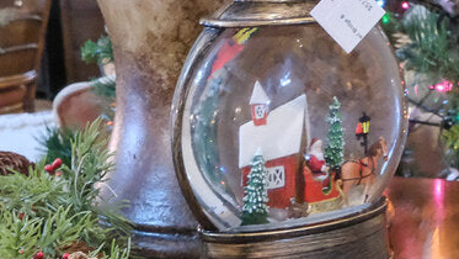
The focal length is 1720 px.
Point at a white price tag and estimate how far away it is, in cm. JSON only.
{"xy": [348, 12], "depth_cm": 94.1}
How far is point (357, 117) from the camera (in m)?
0.965
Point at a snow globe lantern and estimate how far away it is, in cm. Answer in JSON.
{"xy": [291, 128], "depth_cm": 93.7}
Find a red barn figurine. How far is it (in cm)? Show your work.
Position in the image: (283, 154)
Edge pixels: (254, 88), (309, 210)
Apparent size = √((309 - 254)² + (210 - 88)²) = 134 px
Physical size ≈ 7.3 cm
Distance = focal length · physical size / apparent size = 1720 · 7.3 / 134 = 93.7 cm
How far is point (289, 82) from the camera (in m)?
0.934
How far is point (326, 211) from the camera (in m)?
0.950
